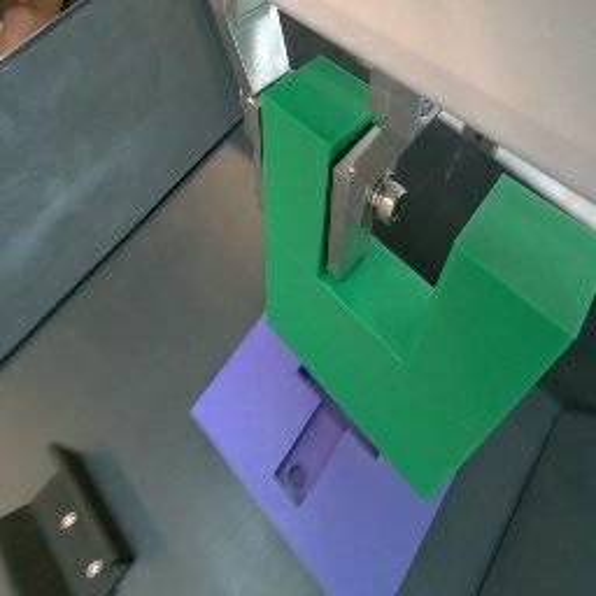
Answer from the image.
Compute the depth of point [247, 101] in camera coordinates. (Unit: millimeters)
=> 133 mm.
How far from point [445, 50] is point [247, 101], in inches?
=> 3.3 in.
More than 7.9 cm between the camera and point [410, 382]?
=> Yes.
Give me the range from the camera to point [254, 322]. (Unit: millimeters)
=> 470 mm.
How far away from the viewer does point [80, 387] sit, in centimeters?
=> 45.0 cm.
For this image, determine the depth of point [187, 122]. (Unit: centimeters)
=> 55.2 cm.
